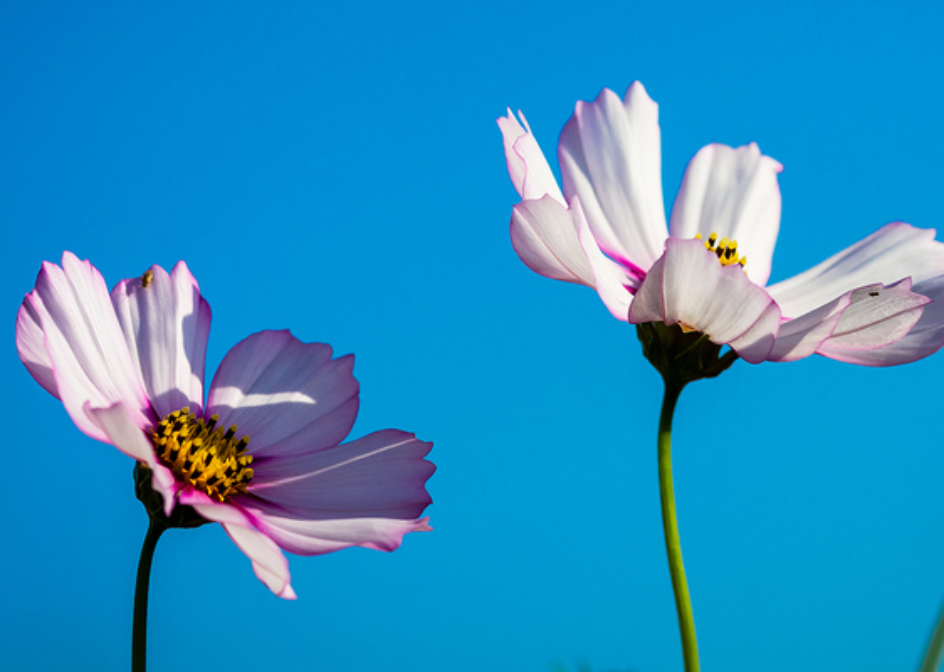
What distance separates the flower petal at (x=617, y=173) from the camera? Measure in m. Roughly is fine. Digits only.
0.22

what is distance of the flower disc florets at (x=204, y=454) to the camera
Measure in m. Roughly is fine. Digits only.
0.20

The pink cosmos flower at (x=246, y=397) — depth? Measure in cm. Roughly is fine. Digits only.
21

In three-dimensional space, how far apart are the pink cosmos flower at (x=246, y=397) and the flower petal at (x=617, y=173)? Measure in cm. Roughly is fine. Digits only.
7

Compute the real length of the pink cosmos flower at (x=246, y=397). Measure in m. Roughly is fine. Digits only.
0.06

